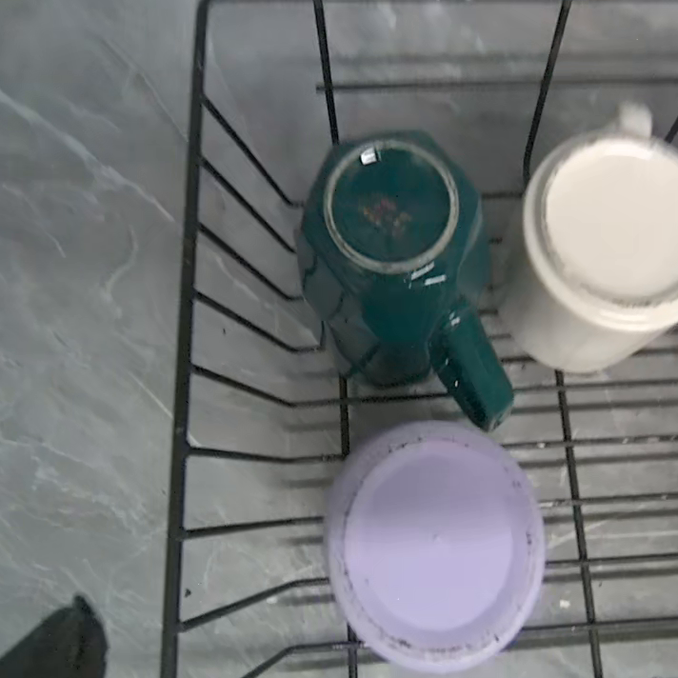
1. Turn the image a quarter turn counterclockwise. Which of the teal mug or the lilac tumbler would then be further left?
the teal mug
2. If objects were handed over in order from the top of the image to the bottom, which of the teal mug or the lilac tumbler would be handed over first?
the teal mug
